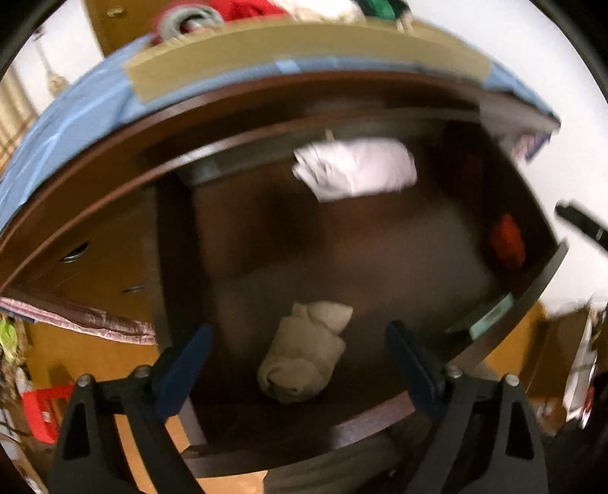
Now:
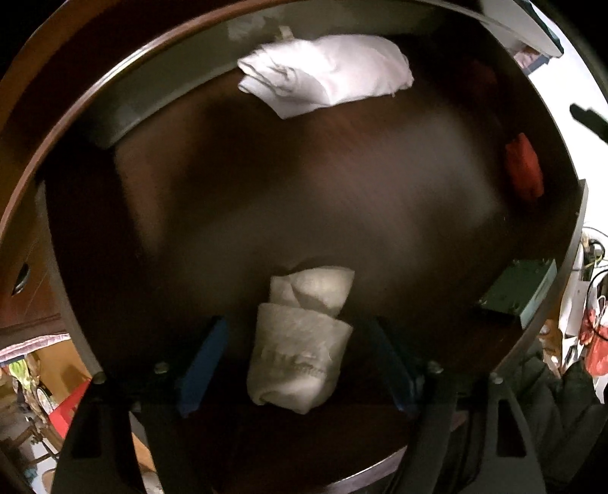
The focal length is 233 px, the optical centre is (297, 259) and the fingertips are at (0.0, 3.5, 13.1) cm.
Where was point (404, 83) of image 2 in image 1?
[408, 183]
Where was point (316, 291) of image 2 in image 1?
[323, 316]
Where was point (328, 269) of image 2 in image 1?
[334, 304]
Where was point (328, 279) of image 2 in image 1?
[333, 310]
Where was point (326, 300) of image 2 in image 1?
[328, 324]
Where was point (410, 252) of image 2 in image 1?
[399, 300]
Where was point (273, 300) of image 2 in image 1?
[291, 316]
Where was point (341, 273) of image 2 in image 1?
[343, 308]
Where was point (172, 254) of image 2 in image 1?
[229, 279]
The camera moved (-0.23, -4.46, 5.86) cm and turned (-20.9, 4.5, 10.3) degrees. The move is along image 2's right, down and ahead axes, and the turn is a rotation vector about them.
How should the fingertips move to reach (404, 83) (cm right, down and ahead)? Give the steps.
Same point in image 1: (408, 183)
Lens distortion: too large to triangulate
Depth ≈ 14.4 cm
Right of the camera ≈ 9.4 cm
Down from the camera ≈ -15.5 cm
From the fingertips = (right, down, depth) - fingertips = (9.4, -15.5, 14.4) - (0.0, 3.5, 13.1) = (9.4, -19.0, 1.3) cm
Would closing now pinch that exact spot? no
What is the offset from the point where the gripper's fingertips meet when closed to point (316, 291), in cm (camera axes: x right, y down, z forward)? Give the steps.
Same point in image 1: (323, 316)
Lens distortion: small
Corrected for the turn = (323, 316) rotated by (20.9, -4.5, -10.3) degrees = (306, 226)
Disparity in y = 226 - 291 = -65 px
Pixels from centre = 226 - 259 = -33 px
Depth = (focal length * move down - pixels from centre * move ahead) / disparity = (233 * (-4.46) - (-33) * 5.86) / (-65) = (-1039.18 - (-193.38)) / (-65) = -845.8 / (-65) = 13.0 cm
Right of the camera = (x - centre x) * depth / focal length = (316 - 297) * 13.0 / 233 = 1.1 cm
Down from the camera = (y - centre y) * depth / focal length = (291 - 259) * 13.0 / 233 = 1.8 cm
From the fingertips = (right, down, depth) - fingertips = (1.1, 1.8, 13.0) - (0.0, 3.5, 13.1) = (1.1, -1.7, -0.1) cm
Would closing now pinch that exact spot? maybe
